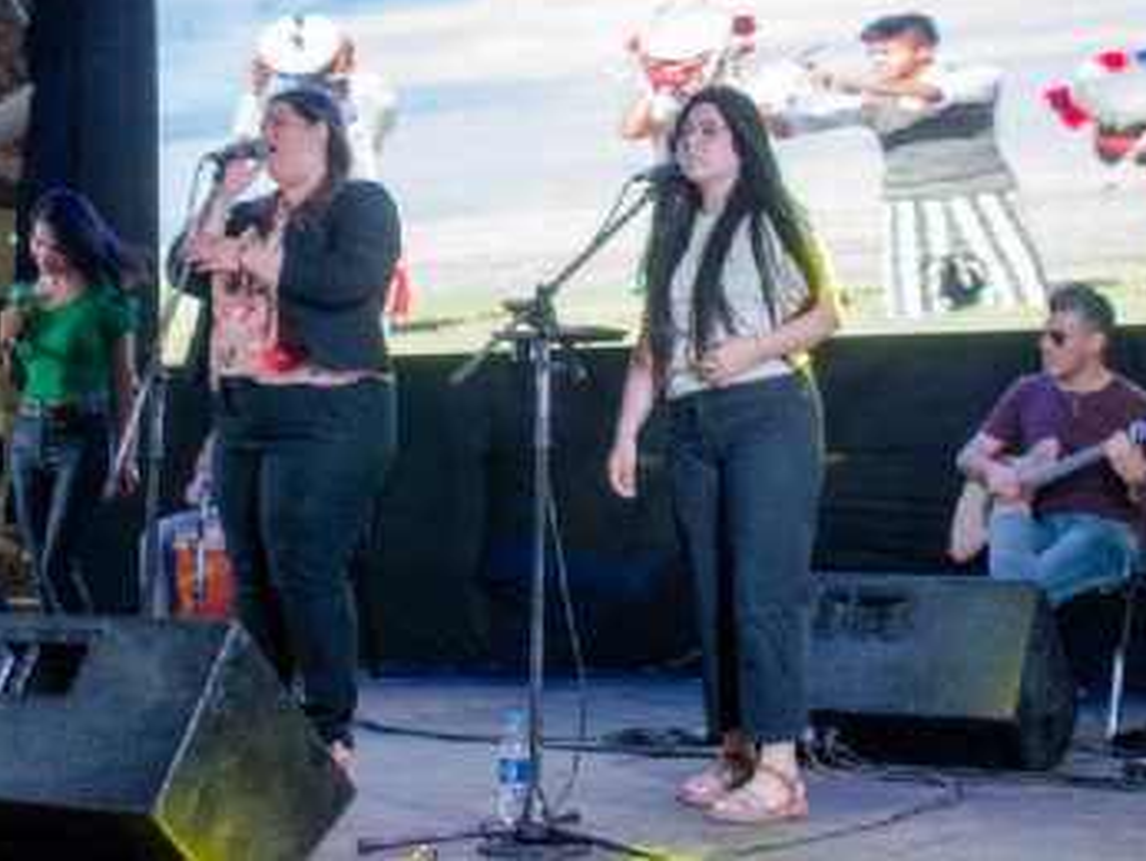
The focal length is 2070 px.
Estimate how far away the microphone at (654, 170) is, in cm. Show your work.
Edge pixels: (635, 180), (679, 165)
Real size across the line of sight: about 8.9 cm
Size in the image = sqrt((679 - 635)^2 + (180 - 165)^2) = 46 px
Distance = focal length * real size / size in the image = 2070 * 8.9 / 46 = 400.5 cm
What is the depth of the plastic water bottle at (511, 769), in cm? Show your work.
Edge pixels: (516, 711), (510, 826)
Real size across the line of sight: about 21.8 cm
Size in the image = sqrt((516 - 510)^2 + (826 - 711)^2) = 115 px
Distance = focal length * real size / size in the image = 2070 * 21.8 / 115 = 392.4 cm
